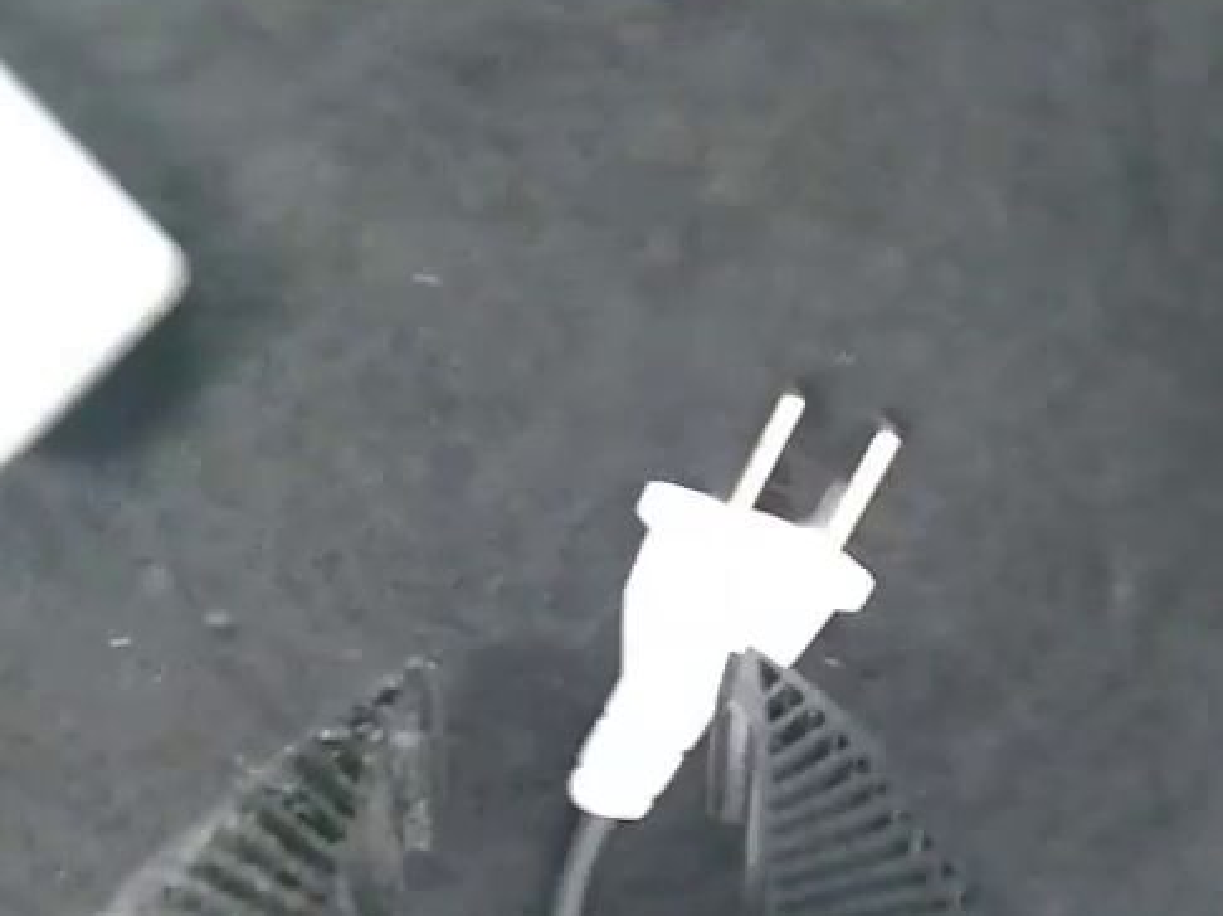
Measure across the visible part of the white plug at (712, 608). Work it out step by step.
True size: about 2.2 cm
Edges: (625, 587), (816, 633)
Apparent size = sqrt((816 - 625)^2 + (633 - 587)^2) = 196 px
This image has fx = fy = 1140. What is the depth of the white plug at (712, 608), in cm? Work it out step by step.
Distance = focal length * true size / apparent size = 1140 * 2.2 / 196 = 12.8 cm
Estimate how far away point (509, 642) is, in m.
0.124
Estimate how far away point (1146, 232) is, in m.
0.117
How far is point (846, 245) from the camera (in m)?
0.115
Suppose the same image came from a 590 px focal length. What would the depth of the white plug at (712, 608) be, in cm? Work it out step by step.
Distance = focal length * true size / apparent size = 590 * 2.2 / 196 = 6.6 cm
